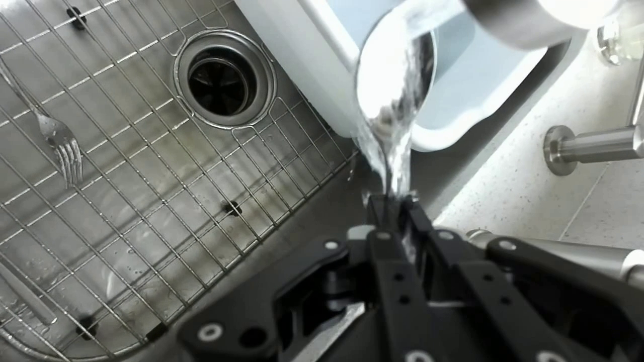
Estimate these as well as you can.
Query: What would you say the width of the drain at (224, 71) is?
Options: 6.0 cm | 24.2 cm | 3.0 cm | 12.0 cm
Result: 12.0 cm
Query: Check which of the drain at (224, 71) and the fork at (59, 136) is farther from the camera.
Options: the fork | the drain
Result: the drain
